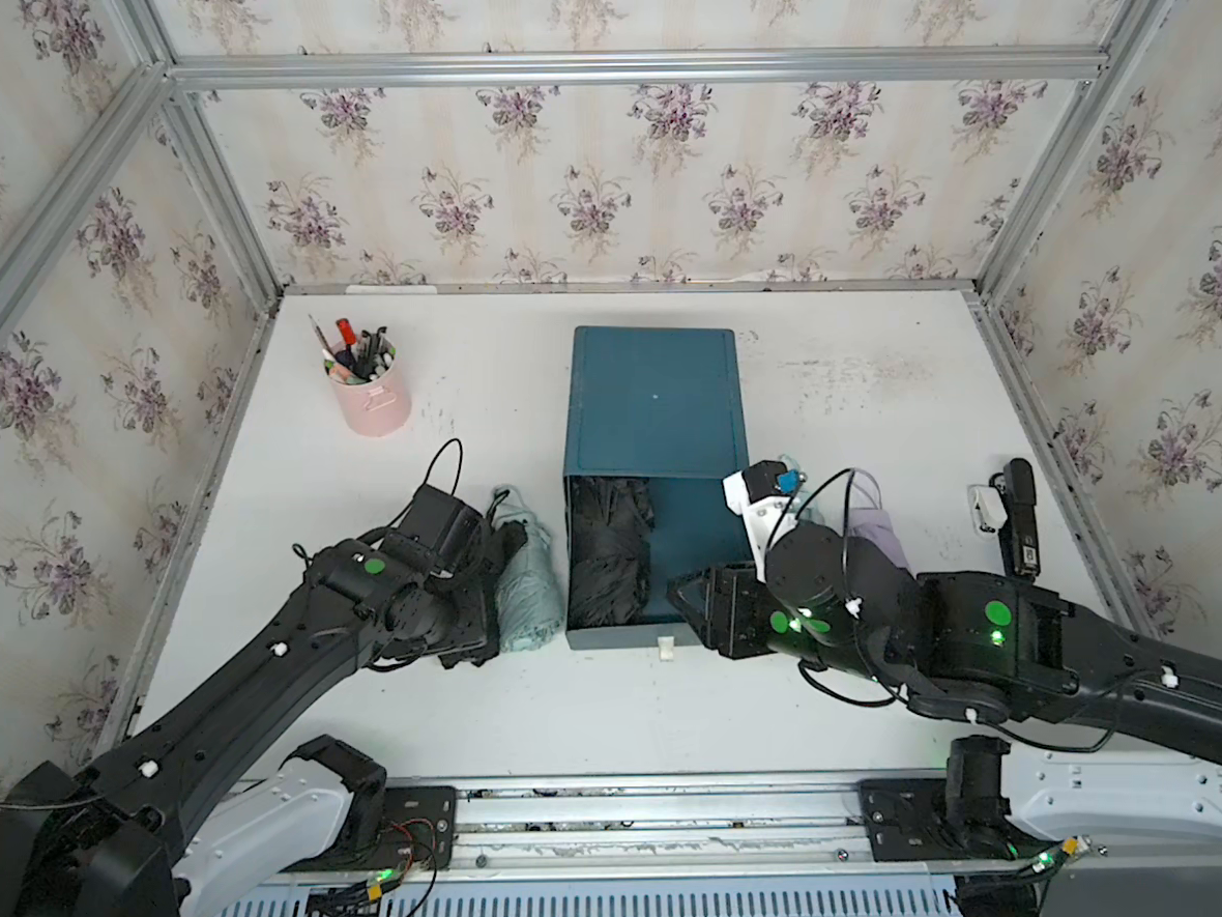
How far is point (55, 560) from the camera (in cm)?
79.5
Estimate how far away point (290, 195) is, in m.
1.14
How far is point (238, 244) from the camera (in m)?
1.16
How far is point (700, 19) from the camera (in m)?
0.95
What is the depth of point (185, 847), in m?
0.44
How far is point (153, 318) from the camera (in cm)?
96.6
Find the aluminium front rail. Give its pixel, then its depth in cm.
(495, 831), 76.2 cm
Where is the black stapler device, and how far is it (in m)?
(1006, 508), 0.939 m
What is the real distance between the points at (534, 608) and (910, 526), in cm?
47.9
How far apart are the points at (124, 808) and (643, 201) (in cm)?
94.4
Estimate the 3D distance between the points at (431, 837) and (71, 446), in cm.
55.9
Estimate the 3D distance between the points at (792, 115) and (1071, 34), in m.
0.35
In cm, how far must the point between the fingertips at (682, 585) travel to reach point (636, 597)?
6.0
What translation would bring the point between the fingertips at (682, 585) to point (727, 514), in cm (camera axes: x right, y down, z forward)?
3.2, -7.2, -4.6
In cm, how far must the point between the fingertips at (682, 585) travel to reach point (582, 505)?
13.8
